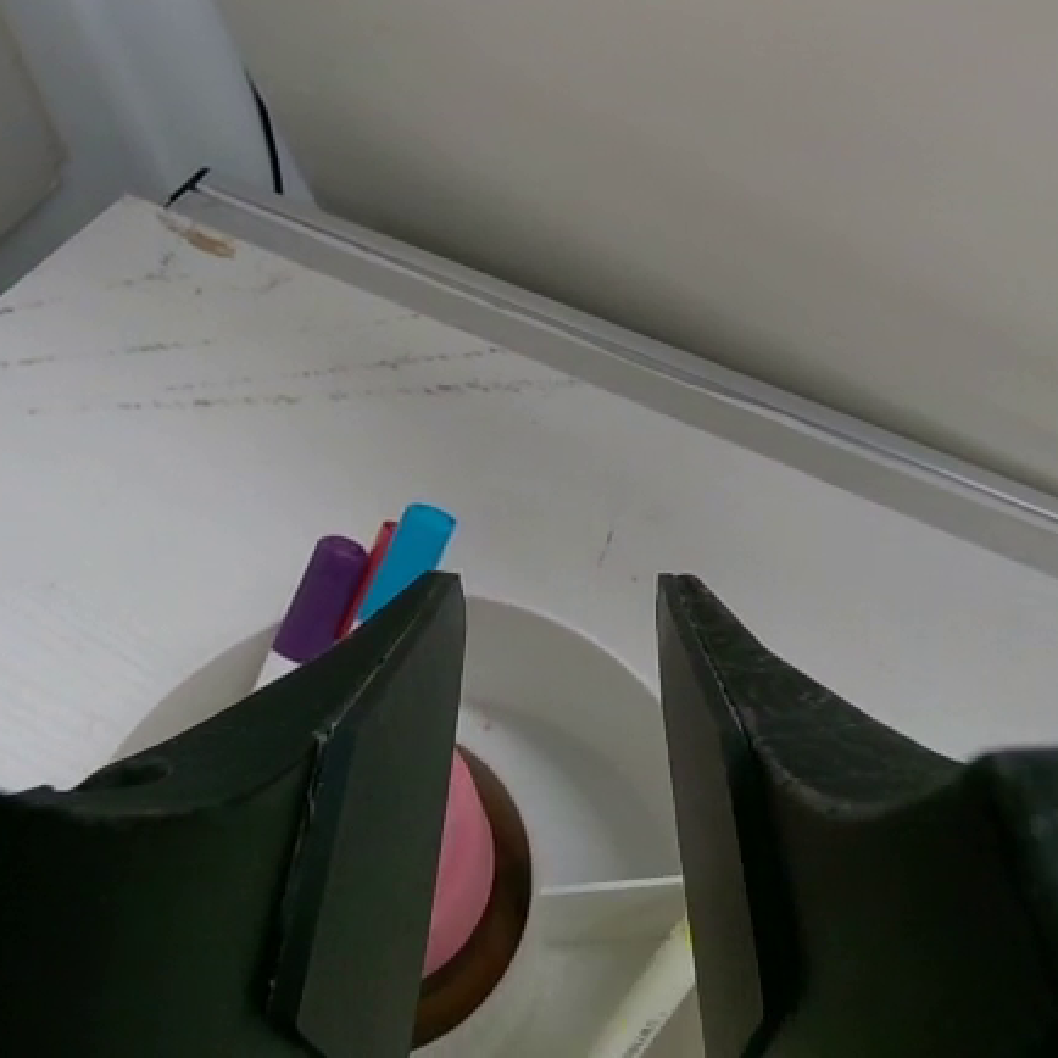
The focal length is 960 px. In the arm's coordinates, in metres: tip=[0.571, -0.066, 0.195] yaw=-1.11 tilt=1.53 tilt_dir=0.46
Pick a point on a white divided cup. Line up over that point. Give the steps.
White divided cup: at (588, 703)
Going straight down, the gripper lands at: (545, 882)
Offset right in the image: about 0.009 m
Offset up in the image: about 0.026 m
Image right, in the arm's axes = (cos(yaw), sin(yaw)) = (cos(-1.11), sin(-1.11)) = (0.445, -0.896)
Image up, in the arm's axes = (-sin(yaw), cos(yaw)) = (0.896, 0.445)
Move = offset right * image right + offset up * image up = 0.009 * (0.445, -0.896) + 0.026 * (0.896, 0.445) = (0.027, 0.004) m
New position = tip + move = (0.571, -0.066) + (0.027, 0.004) = (0.598, -0.062) m
Length of the move = sqrt(0.027^2 + 0.004^2) = 0.027 m
Lined up already (within 0.02 m)? 0.027 >= 0.02, so no
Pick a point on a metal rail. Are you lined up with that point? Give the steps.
Metal rail: at (783, 405)
Going straight down, the gripper lands at: (545, 882)
Offset right in the image: about 0.096 m
Offset up in the image: about 0.195 m
Image right, in the arm's axes = (cos(yaw), sin(yaw)) = (cos(-1.11), sin(-1.11)) = (0.445, -0.896)
Image up, in the arm's axes = (-sin(yaw), cos(yaw)) = (0.896, 0.445)
Move = offset right * image right + offset up * image up = 0.096 * (0.445, -0.896) + 0.195 * (0.896, 0.445) = (0.217, 0.001) m
New position = tip + move = (0.571, -0.066) + (0.217, 0.001) = (0.788, -0.065) m
Length of the move = sqrt(0.217^2 + 0.001^2) = 0.217 m
Lined up (within 0.02 m)? 0.217 >= 0.02, so no
